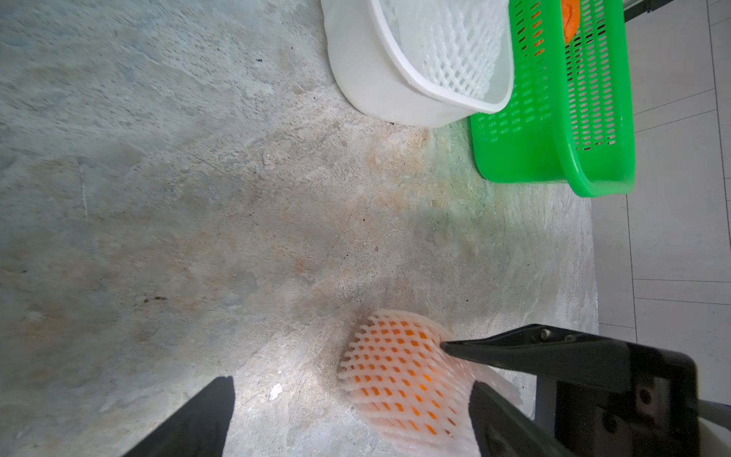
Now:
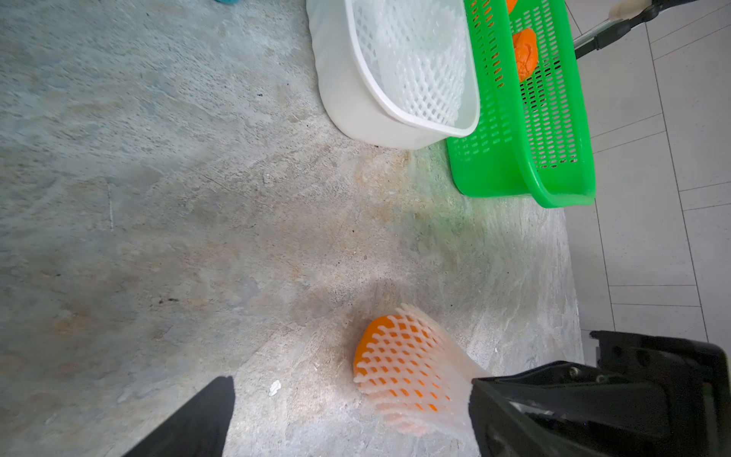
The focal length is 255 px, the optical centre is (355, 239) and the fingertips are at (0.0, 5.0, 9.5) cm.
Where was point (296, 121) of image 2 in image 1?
[302, 92]
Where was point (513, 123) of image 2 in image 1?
[552, 96]
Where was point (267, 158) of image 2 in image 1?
[267, 136]
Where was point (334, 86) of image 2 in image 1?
[346, 51]
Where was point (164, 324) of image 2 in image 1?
[151, 325]
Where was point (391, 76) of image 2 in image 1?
[414, 37]
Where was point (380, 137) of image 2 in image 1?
[398, 112]
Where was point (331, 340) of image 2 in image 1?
[337, 339]
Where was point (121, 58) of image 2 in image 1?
[91, 11]
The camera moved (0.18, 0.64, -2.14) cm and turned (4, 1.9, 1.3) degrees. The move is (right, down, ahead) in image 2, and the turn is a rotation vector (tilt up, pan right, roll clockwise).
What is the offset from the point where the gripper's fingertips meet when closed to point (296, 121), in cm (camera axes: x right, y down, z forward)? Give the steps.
In image 1: (302, 92)
Lens distortion: small
With the camera's turn undone = (302, 92) rotated by (-4, -1.9, -1.3) degrees = (292, 115)
Disparity in y = 115 - 121 = -6 px, too small to triangulate
Estimated depth ≈ 20.0 cm
Right of the camera ≈ -4.6 cm
Down from the camera ≈ -8.7 cm
From the fingertips = (right, down, depth) - fingertips = (-4.6, -8.7, 20.0) - (0.0, 5.0, 9.5) = (-4.6, -13.7, 10.5) cm
Is that point where the fingertips would close? no
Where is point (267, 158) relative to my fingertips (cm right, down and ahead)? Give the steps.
In image 1: (267, 136)
Lens distortion: small
With the camera's turn undone = (267, 136) rotated by (-4, -1.9, -1.3) degrees = (258, 157)
Disparity in x = 258 - 267 = -9 px, too small to triangulate
Estimated depth ≈ 18.2 cm
Right of the camera ≈ -6.3 cm
Down from the camera ≈ -5.4 cm
From the fingertips = (right, down, depth) - fingertips = (-6.3, -5.4, 18.2) - (0.0, 5.0, 9.5) = (-6.3, -10.4, 8.7) cm
Is that point where the fingertips would close? no
